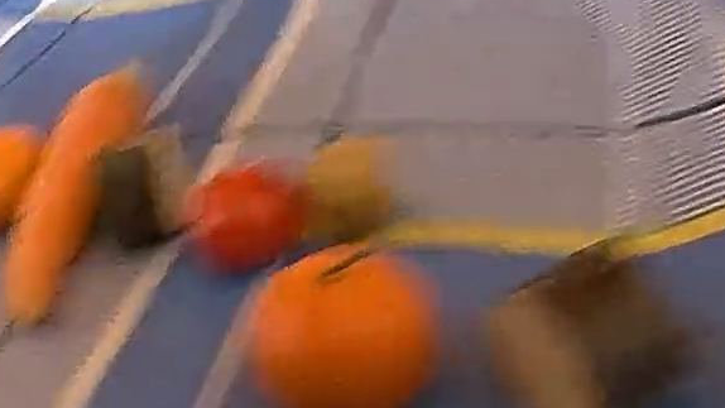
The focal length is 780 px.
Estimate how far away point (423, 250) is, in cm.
20.7
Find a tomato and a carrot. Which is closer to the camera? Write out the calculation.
Tomato: at (245, 216), depth ~ 20.4 cm
Carrot: at (56, 216), depth ~ 22.7 cm
Compare the depths: 20.4 < 22.7
Closer: tomato
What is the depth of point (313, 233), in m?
0.216
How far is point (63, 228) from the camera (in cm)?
22.7
